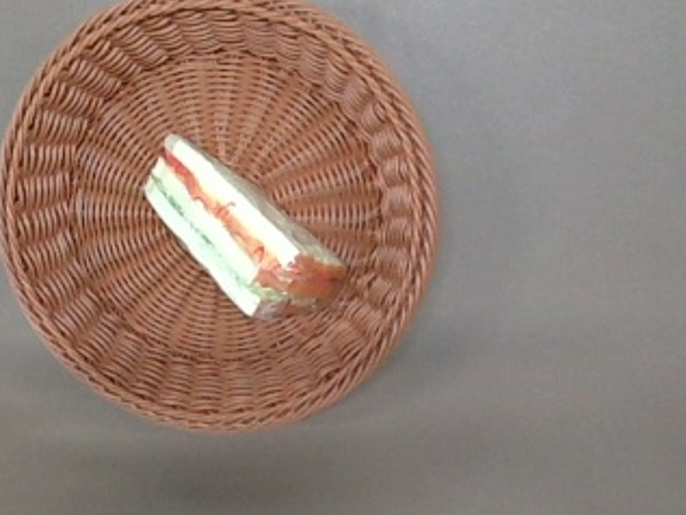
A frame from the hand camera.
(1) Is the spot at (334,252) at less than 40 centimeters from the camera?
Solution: no
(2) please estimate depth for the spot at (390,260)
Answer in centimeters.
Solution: Around 57.9 centimeters.
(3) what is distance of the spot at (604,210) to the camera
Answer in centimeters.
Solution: I'd estimate 60.7 centimeters.
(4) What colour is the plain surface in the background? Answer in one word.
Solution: Grey
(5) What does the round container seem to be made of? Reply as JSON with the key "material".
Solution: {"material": "woven wicker"}
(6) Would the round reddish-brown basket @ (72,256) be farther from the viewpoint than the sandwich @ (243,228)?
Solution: yes
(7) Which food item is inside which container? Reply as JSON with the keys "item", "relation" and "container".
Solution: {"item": "sandwich", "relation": "in", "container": "basket"}
